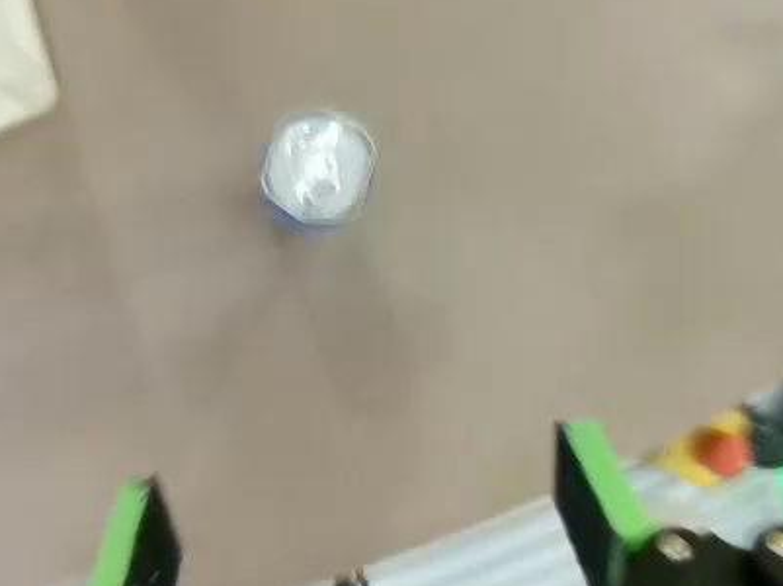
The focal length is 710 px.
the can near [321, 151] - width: 49 mm
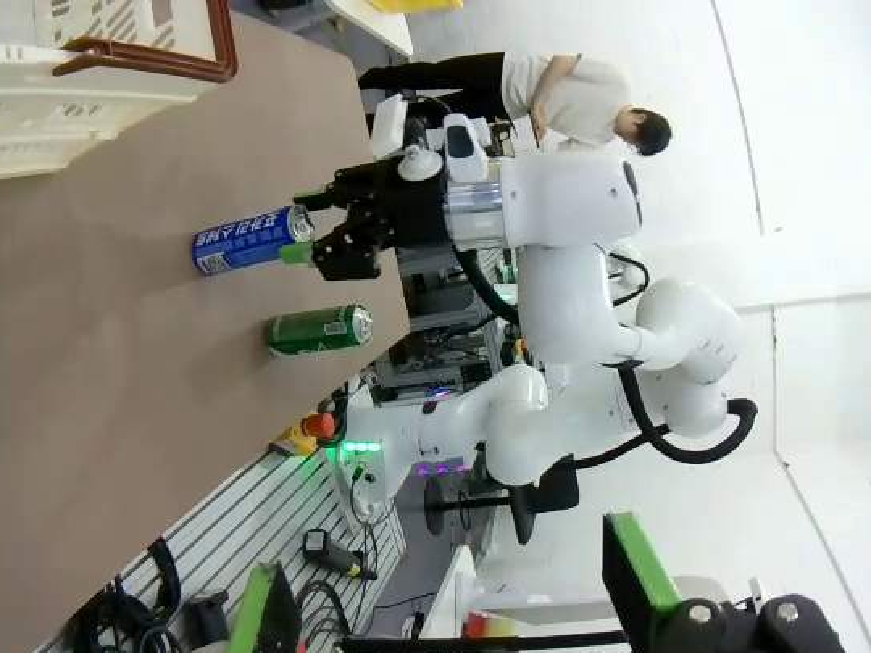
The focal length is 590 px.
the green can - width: 49 mm
